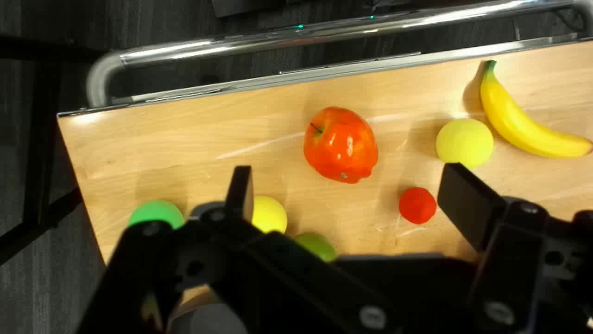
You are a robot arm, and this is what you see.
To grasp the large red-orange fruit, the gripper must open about 8 cm.
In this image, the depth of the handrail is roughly 41 cm.
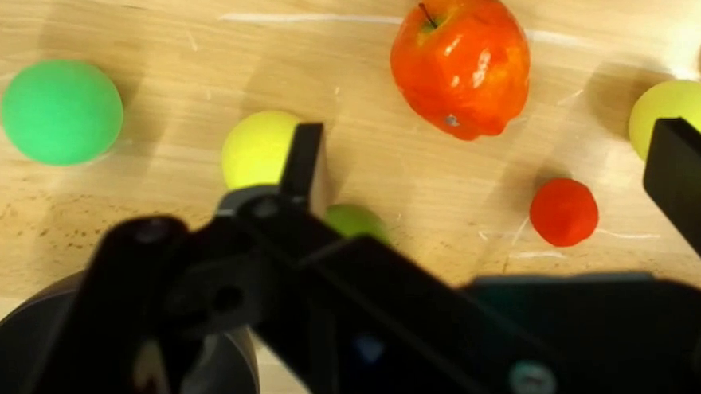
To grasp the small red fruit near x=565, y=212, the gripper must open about 4 cm.
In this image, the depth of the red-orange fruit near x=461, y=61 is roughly 30 cm.
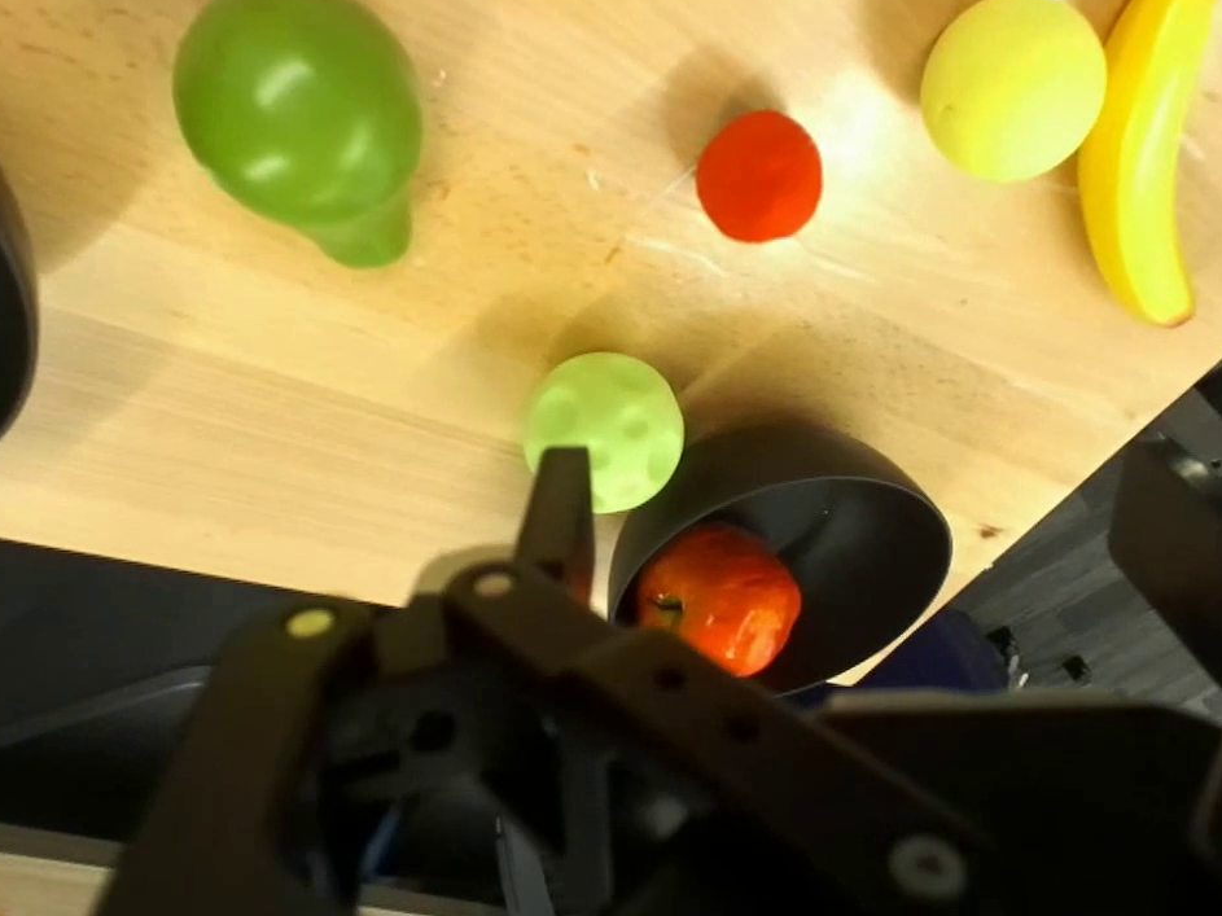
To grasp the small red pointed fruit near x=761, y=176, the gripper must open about 4 cm.
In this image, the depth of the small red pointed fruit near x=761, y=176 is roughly 32 cm.
